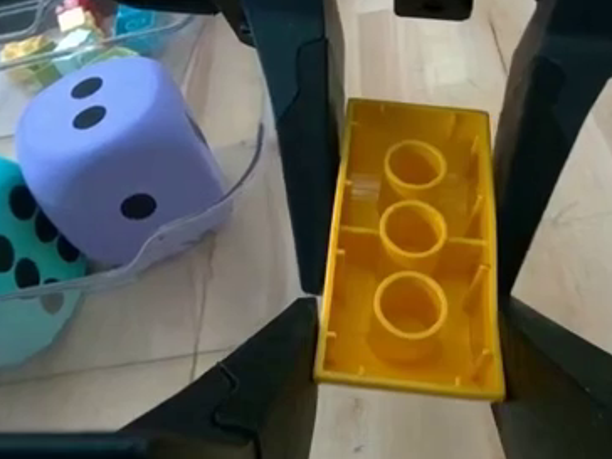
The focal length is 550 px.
> Suppose I mirror this picture across its horizontal axis. Would the purple die at (118, 165) then appear on the right or left?
left
> If you stood behind the lens, would the yellow plastic block at (409, 301) be on your right compared to the purple die at (118, 165)?
yes
> After mirroring the image top-to-bottom, which would appear higher, the yellow plastic block at (409, 301) or the purple die at (118, 165)?
the yellow plastic block
> Applying a synthetic depth-of-field filter focused right near the lens, which would lose less detail, the yellow plastic block at (409, 301) or the purple die at (118, 165)?
the yellow plastic block
> To move the yellow plastic block at (409, 301) farther from the middle of the picture, which way would it have to go, right or left?
right
> Making a collage where they overlap and the real depth order is kept, which of the purple die at (118, 165) or the yellow plastic block at (409, 301) goes in front?
the yellow plastic block
